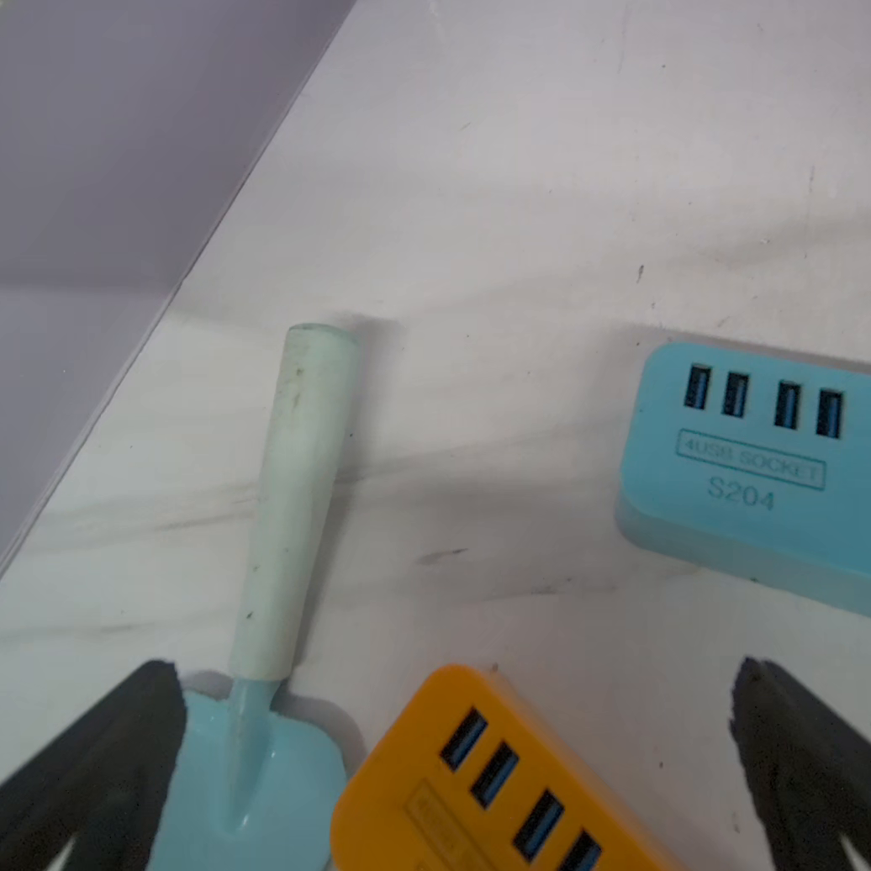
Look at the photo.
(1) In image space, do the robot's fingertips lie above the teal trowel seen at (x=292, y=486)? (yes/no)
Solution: No.
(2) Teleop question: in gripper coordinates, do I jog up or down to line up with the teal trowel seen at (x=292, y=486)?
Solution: Down.
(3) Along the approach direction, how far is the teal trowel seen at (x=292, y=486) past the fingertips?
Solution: 80 millimeters.
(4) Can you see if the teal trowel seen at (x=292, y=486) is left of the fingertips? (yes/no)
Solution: Yes.
